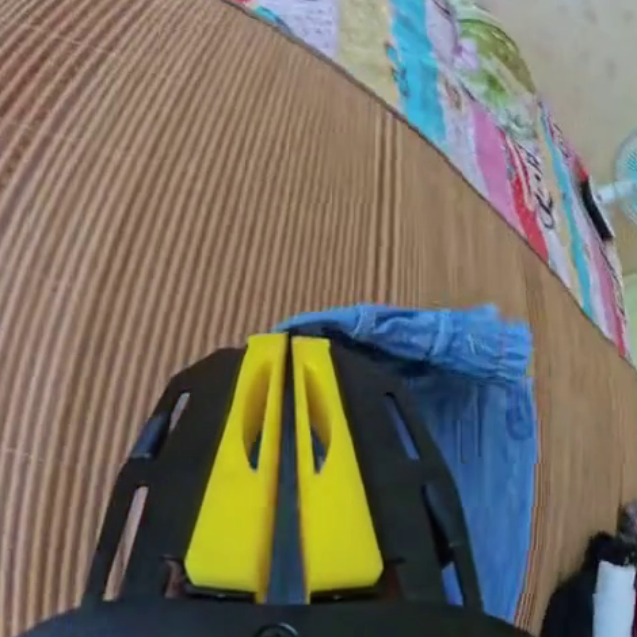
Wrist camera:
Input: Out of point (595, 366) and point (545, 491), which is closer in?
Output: point (545, 491)
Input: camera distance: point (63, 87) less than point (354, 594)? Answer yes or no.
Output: no
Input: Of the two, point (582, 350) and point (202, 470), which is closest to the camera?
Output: point (202, 470)
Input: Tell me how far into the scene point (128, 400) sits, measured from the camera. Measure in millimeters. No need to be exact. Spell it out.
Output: one hundred seventy-six millimetres
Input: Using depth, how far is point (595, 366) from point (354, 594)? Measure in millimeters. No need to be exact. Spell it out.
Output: eight hundred eighty-seven millimetres
